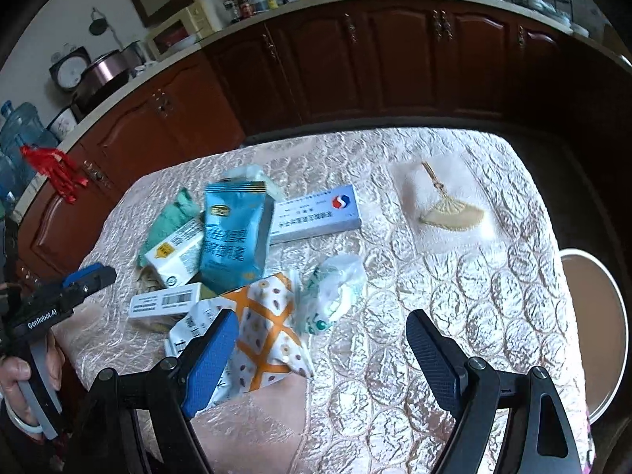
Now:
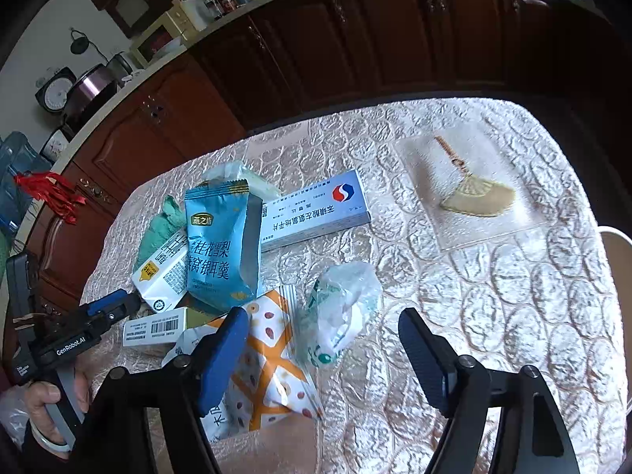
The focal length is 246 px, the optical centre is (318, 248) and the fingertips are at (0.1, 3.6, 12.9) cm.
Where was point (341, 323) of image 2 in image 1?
[335, 298]
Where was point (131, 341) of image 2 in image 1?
[138, 313]
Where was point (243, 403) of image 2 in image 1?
[246, 365]
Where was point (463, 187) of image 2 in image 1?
[440, 205]
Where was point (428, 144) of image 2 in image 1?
[415, 168]
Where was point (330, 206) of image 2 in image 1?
[329, 212]
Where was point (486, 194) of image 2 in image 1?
[459, 213]
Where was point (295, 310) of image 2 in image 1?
[298, 289]
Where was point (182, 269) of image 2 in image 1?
[196, 251]
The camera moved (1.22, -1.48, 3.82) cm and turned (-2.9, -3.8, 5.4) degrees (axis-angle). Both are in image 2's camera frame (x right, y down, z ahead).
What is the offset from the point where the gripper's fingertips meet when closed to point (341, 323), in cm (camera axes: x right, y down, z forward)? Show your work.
Same point in image 1: (335, 298)
Lens distortion: small
With the camera's turn undone = (335, 298) rotated by (2.9, 3.8, -5.4) degrees = (355, 283)
Parallax in y = 283 - 323 = -40 px
Pixels from centre = 283 - 248 = 35 px
Depth = (focal length · move down - pixels from centre · move ahead) / parallax = (246 · (-1.48) - 35 · 3.82) / (-40) = (-364.08 - 133.7) / (-40) = -497.78 / (-40) = 12.4 cm
Right of the camera = (x - centre x) · depth / focal length = (341 - 318) · 12.4 / 246 = 1.2 cm
Down from the camera = (y - centre y) · depth / focal length = (323 - 248) · 12.4 / 246 = 3.8 cm
Offset = (right, down, depth) - fingertips = (1.2, 3.8, 12.4) - (0.1, 3.6, 12.9) = (1.1, 0.2, -0.5) cm
Would closing now pinch that exact spot? yes
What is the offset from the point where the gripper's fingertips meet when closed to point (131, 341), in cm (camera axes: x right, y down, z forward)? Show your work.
Same point in image 1: (138, 313)
Lens distortion: too large to triangulate
Depth ≈ 15.6 cm
Right of the camera ≈ -16.3 cm
Down from the camera ≈ 8.1 cm
Offset = (right, down, depth) - fingertips = (-16.3, 8.1, 15.6) - (0.1, 3.6, 12.9) = (-16.4, 4.5, 2.7) cm
Would closing now pinch that exact spot? no
